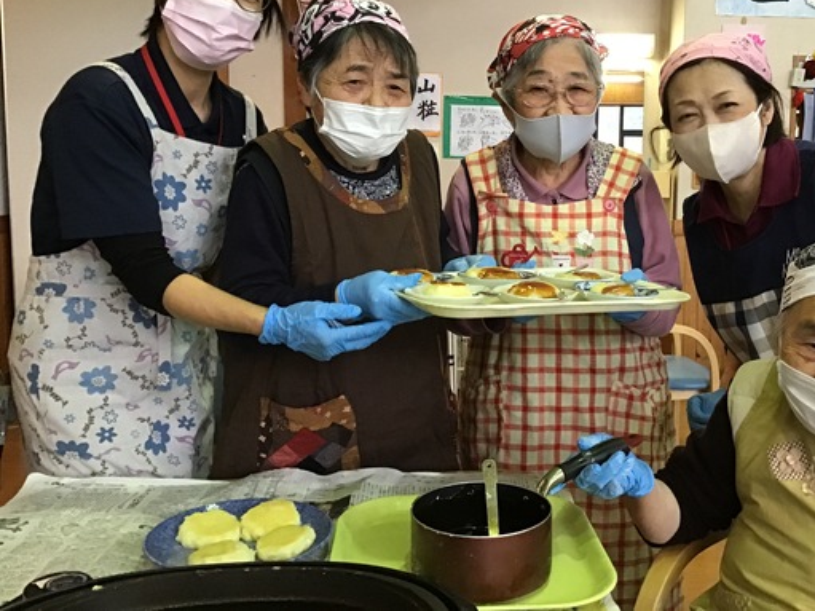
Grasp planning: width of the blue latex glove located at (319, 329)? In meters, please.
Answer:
0.08 metres.
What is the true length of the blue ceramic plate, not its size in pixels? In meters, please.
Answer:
0.22 metres.
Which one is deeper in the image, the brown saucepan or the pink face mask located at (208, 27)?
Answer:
The pink face mask.
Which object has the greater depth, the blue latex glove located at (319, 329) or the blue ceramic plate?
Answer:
The blue latex glove.
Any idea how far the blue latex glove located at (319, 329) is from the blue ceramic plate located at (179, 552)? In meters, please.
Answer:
0.38 metres.
